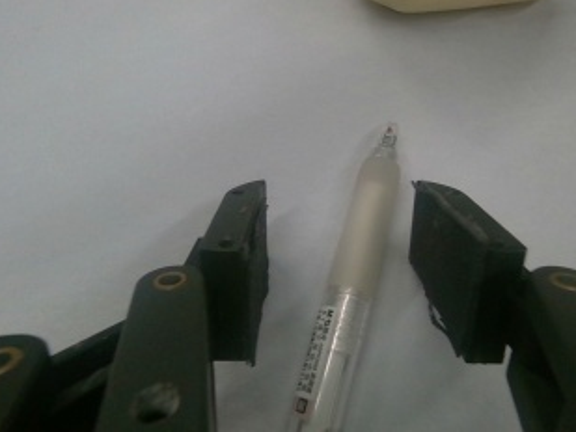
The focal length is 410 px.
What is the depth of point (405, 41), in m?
0.146
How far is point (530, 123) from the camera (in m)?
0.129
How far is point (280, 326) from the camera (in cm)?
10.1
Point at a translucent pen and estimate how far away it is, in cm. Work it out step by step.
Location: (340, 324)
Opposite edges: (328, 274), (375, 285)
Apparent span = sqrt((375 - 328)^2 + (285 - 274)^2) = 48 px
Real span ≈ 1.2 cm
Depth = focal length * real span / apparent span = 410 * 1.2 / 48 = 10.2 cm
